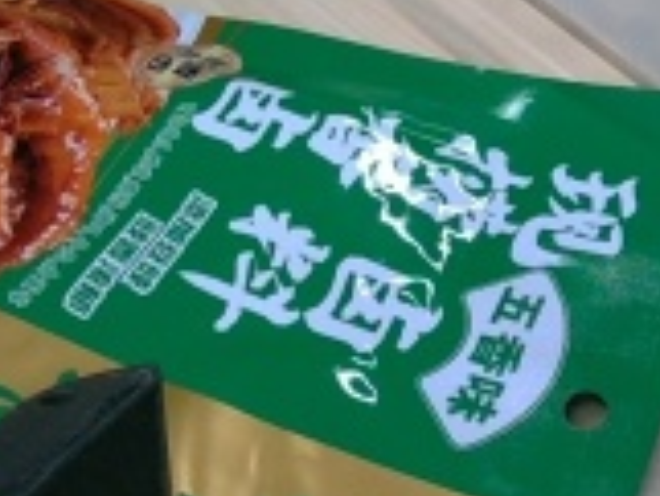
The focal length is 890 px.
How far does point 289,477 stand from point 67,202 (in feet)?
0.269

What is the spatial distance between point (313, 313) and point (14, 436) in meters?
0.102

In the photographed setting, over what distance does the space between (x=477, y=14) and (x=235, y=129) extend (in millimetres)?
81

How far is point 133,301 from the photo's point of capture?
0.610ft

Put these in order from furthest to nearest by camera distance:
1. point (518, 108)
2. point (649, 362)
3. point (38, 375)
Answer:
point (518, 108) → point (38, 375) → point (649, 362)

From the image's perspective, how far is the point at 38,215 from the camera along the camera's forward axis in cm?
20.2

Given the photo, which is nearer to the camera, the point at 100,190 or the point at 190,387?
the point at 190,387

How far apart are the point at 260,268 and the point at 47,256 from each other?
4.3 centimetres

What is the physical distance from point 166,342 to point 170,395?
0.012m

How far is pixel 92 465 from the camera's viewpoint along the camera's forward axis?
79 mm

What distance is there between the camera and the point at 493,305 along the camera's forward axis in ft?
0.565

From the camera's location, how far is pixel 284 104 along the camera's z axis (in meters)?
0.214

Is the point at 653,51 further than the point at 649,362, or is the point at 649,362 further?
the point at 653,51

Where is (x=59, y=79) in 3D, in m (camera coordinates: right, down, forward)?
(-0.062, -0.039, 0.231)

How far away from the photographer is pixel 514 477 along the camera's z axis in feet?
0.491

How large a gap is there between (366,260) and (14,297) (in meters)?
0.069

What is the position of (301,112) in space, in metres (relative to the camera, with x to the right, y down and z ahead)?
(-0.005, -0.030, 0.212)

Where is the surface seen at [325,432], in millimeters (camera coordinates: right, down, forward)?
(0, 34, 162)

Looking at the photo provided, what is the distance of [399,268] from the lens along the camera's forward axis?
18.2cm

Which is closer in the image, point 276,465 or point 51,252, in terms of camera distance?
point 276,465

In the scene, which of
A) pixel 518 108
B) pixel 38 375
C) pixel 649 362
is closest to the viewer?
pixel 649 362

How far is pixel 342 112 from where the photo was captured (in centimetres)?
21.1

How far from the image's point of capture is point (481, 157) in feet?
0.645
